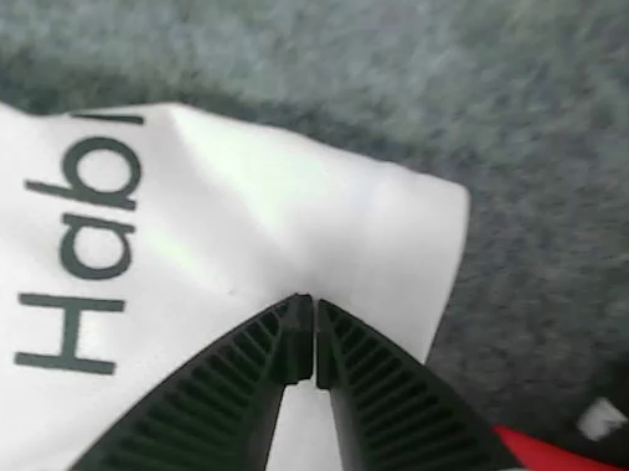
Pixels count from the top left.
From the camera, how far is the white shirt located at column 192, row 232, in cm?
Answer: About 12.4 centimeters.
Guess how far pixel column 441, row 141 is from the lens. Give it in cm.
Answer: About 11.7 centimeters from the camera.
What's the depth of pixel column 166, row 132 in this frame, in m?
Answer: I'd estimate 0.115 meters.
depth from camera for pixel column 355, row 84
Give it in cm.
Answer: The camera is 11.3 centimeters from pixel column 355, row 84.
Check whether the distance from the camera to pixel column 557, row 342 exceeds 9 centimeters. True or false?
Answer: true
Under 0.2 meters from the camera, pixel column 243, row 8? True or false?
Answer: true
